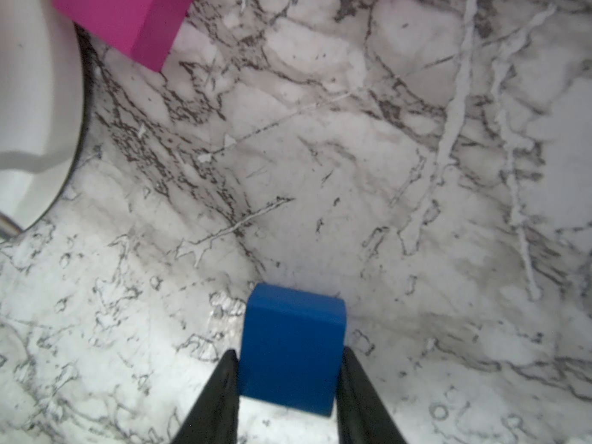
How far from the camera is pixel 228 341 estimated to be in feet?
0.346

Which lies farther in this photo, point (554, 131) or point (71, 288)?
point (71, 288)

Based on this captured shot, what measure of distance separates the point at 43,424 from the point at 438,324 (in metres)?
0.159

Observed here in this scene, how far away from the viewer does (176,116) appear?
9.5 centimetres

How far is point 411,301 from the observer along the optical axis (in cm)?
9.6

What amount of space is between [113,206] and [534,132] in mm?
139

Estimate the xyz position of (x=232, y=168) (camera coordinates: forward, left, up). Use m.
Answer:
(0.096, 0.021, 0.017)

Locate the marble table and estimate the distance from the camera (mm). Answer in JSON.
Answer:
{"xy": [469, 221], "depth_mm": 90}

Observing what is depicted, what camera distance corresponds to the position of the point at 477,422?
3.92 inches

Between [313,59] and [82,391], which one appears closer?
[313,59]

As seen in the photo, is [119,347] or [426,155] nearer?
[426,155]

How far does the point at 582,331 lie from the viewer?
91mm

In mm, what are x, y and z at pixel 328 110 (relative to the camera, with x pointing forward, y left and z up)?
(89, -10, 33)

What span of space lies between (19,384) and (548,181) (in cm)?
20.5

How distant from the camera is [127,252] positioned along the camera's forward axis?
0.105 m

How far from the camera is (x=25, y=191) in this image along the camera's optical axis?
8.9 centimetres

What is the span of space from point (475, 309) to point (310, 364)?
0.179ft

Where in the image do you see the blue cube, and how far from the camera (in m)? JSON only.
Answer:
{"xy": [294, 333], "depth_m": 0.085}

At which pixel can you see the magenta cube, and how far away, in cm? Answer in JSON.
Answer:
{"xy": [126, 4], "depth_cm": 7.6}

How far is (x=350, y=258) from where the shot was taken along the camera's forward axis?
0.096 metres
